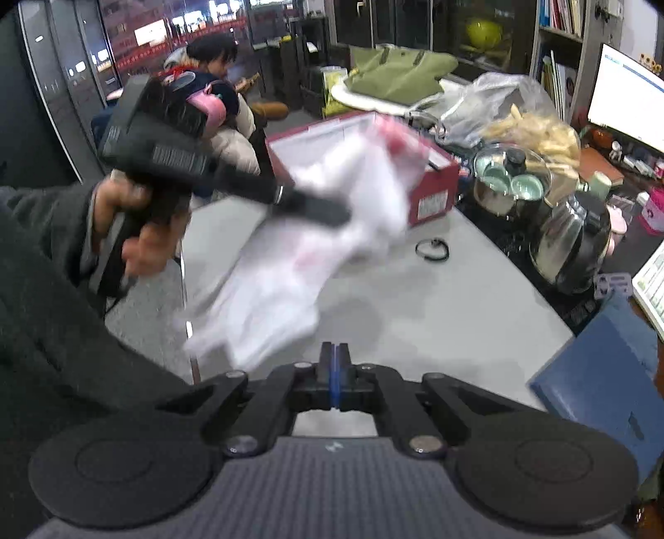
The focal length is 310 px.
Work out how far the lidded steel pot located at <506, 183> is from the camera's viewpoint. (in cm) ~44.1 cm.
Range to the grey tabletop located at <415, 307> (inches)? ~16.1 in.
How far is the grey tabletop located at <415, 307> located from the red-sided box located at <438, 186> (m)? ~0.203 m.
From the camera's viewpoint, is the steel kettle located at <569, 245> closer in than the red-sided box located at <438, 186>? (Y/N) Y.
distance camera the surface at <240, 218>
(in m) ~0.551 m.
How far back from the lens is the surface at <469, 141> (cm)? ~60.9 cm.
